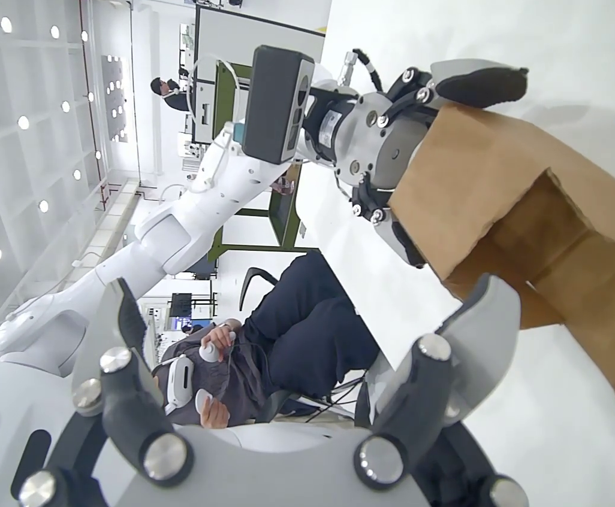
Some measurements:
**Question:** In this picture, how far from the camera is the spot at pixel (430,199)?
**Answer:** 19.8 cm

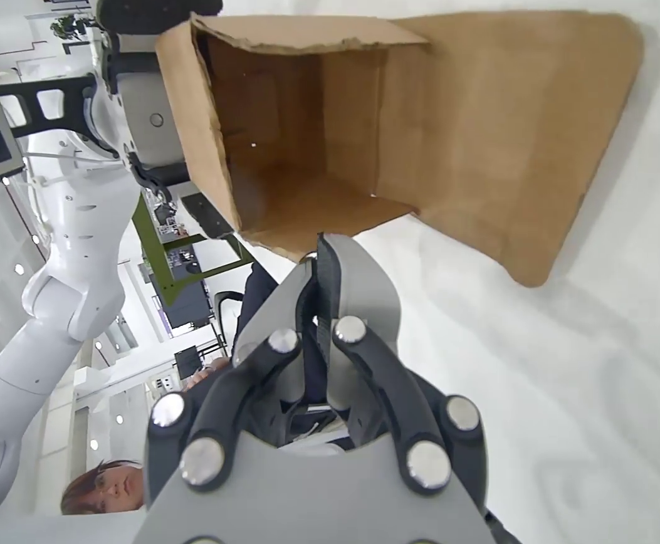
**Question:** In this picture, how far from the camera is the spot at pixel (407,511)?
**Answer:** 5.4 cm

